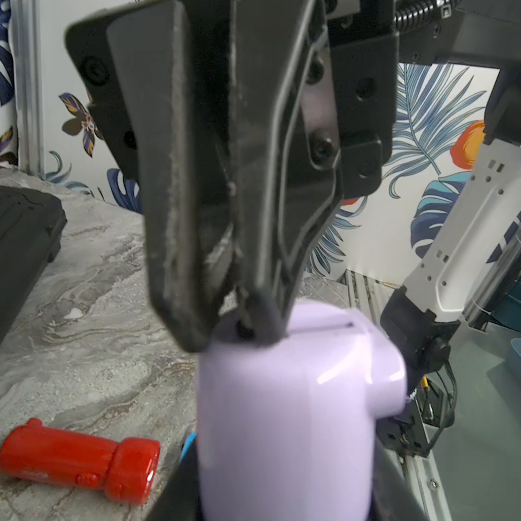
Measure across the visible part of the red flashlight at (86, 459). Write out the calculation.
Physical size ≈ 12.3 cm
Edge pixels: (5, 440), (154, 475)
Apparent size = sqrt((154 - 5)^2 + (475 - 440)^2) = 153 px
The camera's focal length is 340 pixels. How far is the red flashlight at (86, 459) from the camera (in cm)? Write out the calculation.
Distance from the camera = focal length * physical size / apparent size = 340 * 12.3 / 153 = 27.3 cm
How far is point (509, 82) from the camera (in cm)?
30.9
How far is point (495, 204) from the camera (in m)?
0.362
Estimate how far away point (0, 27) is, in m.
0.616
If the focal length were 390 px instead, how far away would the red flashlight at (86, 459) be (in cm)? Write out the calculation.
Distance from the camera = focal length * physical size / apparent size = 390 * 12.3 / 153 = 31.4 cm
